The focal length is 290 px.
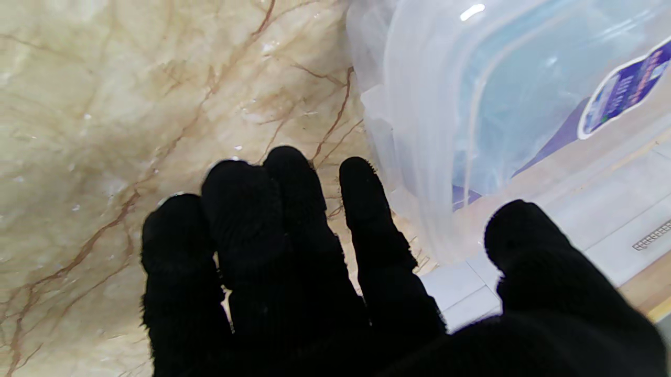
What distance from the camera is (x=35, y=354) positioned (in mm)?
188

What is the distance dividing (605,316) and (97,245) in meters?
0.212

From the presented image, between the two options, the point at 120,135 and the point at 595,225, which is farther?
the point at 595,225

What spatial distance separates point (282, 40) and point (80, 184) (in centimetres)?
11.5

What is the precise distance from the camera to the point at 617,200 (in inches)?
15.63

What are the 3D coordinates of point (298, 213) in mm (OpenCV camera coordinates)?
(-12, 9, 95)

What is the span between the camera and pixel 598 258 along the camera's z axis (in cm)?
35.8

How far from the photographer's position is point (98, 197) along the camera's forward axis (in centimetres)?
13.9

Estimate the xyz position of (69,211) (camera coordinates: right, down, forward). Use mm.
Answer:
(-130, 12, 138)

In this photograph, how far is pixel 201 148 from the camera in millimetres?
144

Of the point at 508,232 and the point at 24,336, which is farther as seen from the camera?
the point at 24,336

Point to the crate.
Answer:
(498, 105)

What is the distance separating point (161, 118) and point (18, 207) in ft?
0.254

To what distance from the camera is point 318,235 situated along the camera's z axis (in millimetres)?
94

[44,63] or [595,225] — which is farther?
[595,225]

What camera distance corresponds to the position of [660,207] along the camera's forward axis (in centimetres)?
37.8

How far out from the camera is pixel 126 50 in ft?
0.356

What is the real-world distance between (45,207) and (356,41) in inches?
6.61
